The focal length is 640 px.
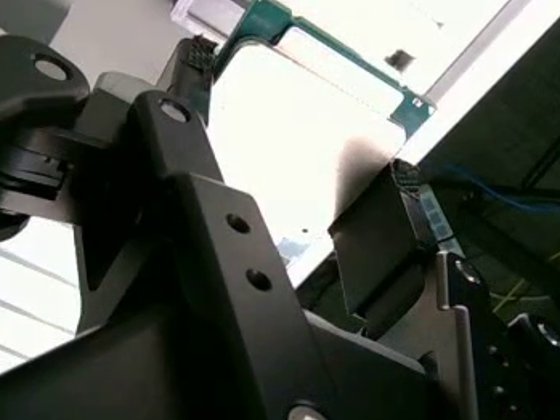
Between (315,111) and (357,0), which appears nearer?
(315,111)

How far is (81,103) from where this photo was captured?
108 millimetres

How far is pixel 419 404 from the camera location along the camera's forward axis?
0.305 ft

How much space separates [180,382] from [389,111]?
4.05 inches

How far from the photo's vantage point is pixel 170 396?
7.1cm

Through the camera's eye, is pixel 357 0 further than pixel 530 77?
No

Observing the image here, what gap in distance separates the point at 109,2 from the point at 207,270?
0.204 metres

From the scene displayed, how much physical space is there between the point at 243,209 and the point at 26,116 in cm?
3.6

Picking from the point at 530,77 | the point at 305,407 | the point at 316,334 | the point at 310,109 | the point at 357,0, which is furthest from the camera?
the point at 530,77

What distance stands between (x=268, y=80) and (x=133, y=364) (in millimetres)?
87

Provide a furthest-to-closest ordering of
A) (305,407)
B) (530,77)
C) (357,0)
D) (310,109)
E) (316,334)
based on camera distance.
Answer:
(530,77) > (357,0) > (310,109) > (316,334) > (305,407)

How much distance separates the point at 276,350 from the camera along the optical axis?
0.075 metres

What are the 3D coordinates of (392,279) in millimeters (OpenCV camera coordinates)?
(25, 16, 146)

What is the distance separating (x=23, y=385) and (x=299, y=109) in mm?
101

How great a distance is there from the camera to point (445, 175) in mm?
1295

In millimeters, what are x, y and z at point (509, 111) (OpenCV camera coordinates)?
(419, -178, 1220)

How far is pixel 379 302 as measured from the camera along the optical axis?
0.147 meters

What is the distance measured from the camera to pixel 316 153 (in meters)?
0.158

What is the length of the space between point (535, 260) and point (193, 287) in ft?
4.779

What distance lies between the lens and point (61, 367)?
0.221ft

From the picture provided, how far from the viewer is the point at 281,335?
0.078m

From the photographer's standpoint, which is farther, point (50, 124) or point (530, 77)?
point (530, 77)

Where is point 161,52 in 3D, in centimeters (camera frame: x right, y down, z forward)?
(-4.9, -6.5, 26.8)
